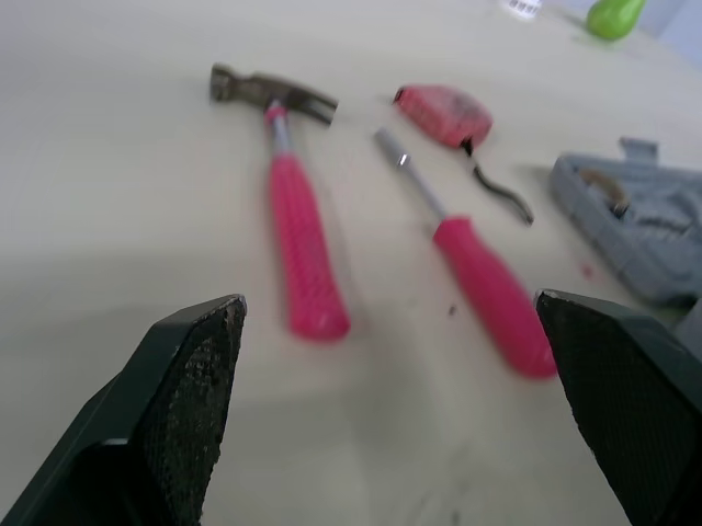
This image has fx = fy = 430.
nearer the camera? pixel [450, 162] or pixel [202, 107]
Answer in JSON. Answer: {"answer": "pixel [202, 107]"}
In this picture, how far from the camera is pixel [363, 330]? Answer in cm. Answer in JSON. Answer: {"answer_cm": 16.0}
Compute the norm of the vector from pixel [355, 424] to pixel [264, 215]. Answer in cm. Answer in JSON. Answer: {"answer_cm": 9.3}
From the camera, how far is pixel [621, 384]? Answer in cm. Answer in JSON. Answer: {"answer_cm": 7.2}
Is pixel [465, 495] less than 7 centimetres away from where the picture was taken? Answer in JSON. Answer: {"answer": false}
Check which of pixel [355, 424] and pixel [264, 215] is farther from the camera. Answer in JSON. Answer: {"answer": "pixel [264, 215]"}
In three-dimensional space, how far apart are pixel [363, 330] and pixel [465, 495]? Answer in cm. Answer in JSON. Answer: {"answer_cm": 6.3}
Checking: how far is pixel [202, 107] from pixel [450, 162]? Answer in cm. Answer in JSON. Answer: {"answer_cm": 14.9}
